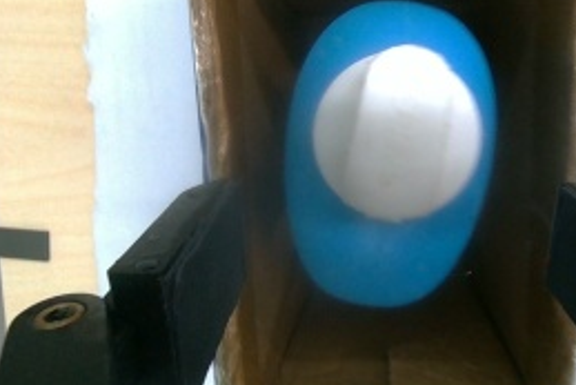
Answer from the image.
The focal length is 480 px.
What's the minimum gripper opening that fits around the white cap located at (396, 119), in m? roughly 0.031 metres
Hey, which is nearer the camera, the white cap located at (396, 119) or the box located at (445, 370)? the white cap
